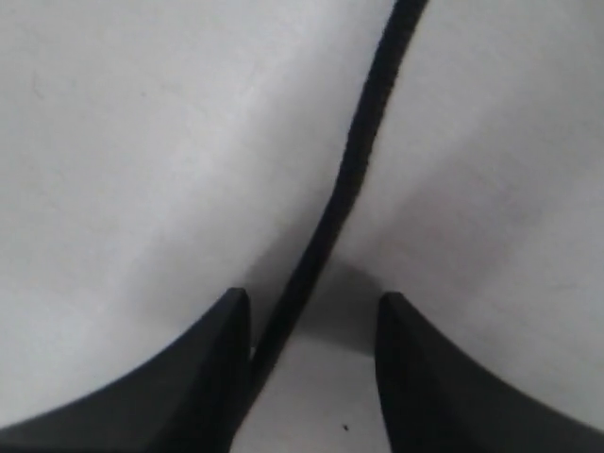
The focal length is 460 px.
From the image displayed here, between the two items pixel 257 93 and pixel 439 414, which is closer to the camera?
pixel 439 414

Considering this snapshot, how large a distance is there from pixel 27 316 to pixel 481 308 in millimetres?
127

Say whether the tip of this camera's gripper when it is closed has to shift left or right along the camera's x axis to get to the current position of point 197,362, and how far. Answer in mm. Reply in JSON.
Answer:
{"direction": "left", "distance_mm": 19}

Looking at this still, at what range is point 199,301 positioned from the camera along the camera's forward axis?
0.428ft

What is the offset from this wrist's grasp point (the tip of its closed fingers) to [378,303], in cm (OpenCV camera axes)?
(1.9, -0.8, 0.3)

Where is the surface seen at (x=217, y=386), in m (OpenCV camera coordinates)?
(-0.015, 0.033, 0.085)

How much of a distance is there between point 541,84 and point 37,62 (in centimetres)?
12.6

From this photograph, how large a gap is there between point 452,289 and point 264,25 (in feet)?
0.273

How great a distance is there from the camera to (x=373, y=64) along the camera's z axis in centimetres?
11.5

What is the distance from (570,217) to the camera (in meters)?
0.118

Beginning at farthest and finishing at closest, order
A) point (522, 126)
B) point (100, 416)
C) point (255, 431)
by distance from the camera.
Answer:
point (255, 431) → point (522, 126) → point (100, 416)

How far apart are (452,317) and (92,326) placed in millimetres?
101

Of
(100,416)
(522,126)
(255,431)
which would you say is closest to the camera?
(100,416)

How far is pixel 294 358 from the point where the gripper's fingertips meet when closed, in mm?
14

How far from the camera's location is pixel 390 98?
0.117 m

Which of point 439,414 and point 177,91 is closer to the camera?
point 439,414

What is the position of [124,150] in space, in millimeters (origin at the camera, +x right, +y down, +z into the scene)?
(-47, -15, 124)

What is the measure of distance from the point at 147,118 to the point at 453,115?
78 mm

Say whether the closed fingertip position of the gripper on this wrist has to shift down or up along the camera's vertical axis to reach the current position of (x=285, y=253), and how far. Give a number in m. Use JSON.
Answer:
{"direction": "up", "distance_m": 0.021}

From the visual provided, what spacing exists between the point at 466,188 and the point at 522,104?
0.024m

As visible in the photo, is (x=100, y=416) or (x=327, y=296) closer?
(x=100, y=416)

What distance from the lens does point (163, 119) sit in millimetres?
121

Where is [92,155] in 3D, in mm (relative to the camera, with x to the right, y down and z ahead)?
(-56, -14, 125)

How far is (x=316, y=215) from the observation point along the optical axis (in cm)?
12.3

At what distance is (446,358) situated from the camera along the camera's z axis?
8.5cm

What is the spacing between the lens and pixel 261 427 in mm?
136

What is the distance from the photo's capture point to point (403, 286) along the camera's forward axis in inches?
4.90
